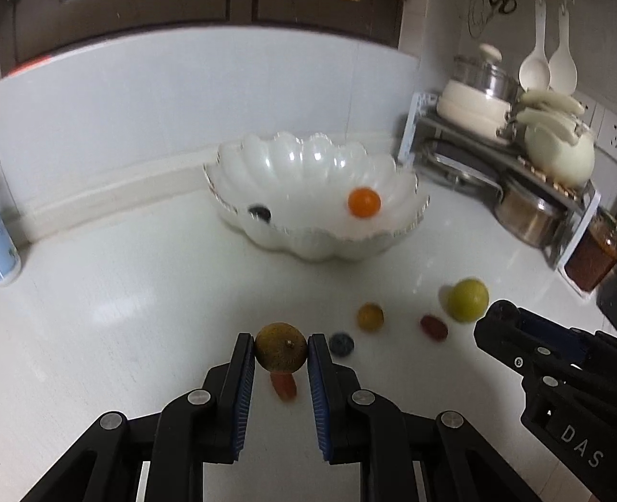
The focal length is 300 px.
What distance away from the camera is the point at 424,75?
55.9 cm

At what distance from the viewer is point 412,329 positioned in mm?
277

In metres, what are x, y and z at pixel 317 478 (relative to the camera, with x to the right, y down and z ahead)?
(0.010, 0.158, 0.162)

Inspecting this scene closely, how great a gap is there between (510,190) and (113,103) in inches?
25.57

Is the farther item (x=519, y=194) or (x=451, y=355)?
(x=519, y=194)

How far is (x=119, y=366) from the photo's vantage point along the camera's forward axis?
0.661 feet

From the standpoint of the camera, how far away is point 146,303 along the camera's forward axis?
0.258 metres

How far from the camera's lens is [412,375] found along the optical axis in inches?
9.34

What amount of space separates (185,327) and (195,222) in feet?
0.547

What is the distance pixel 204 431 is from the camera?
63 millimetres

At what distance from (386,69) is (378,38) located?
0.103 meters

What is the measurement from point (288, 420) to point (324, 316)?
10.9cm

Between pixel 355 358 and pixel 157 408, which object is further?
pixel 355 358

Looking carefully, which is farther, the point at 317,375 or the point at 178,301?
the point at 178,301

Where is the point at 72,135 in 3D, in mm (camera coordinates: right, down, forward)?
(-306, -160, 276)

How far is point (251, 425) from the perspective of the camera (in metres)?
0.188

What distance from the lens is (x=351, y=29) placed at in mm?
469
